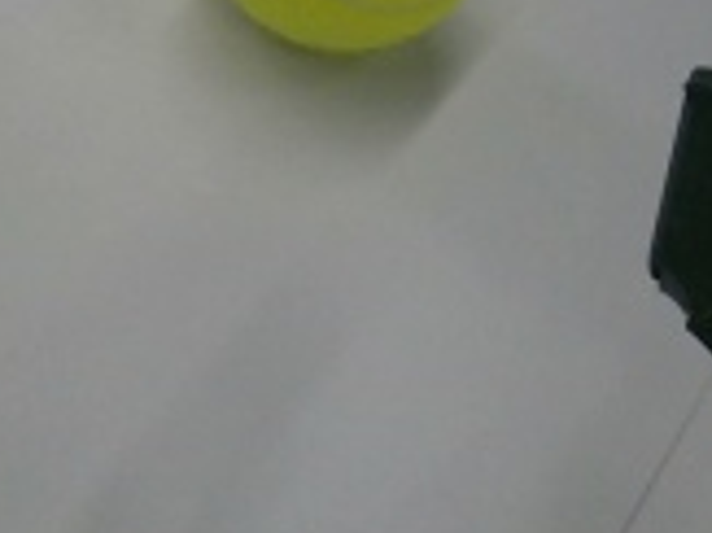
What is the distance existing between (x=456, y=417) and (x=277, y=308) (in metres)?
0.04

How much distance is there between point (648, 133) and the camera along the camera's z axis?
0.25m

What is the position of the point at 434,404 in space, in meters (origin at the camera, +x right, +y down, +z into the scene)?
(0.015, 0.027, 0.194)

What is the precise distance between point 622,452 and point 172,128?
0.12m

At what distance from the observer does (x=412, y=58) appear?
0.802 feet

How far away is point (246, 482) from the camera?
17.6 cm

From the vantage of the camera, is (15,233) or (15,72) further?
(15,72)

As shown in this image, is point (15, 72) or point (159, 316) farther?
point (15, 72)

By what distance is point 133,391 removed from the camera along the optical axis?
0.588 ft

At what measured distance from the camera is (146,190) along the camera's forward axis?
203 millimetres

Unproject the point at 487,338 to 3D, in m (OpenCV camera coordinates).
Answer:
(0.027, 0.015, 0.205)

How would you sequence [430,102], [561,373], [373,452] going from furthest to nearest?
[430,102]
[561,373]
[373,452]

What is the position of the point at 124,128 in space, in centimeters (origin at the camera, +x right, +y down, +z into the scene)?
(-5.3, -3.2, 21.1)

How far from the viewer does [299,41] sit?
0.726ft

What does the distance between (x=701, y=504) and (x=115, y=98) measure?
0.15m

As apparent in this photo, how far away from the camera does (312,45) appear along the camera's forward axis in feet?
0.72

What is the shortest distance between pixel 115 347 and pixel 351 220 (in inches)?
2.38

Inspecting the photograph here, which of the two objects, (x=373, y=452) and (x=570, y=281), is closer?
(x=373, y=452)

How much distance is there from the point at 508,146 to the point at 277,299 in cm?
7.5

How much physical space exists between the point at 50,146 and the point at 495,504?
119mm

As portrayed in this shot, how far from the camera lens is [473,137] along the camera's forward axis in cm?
23.5

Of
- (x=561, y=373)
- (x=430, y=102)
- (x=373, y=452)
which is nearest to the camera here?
(x=373, y=452)

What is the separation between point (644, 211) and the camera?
0.23 m
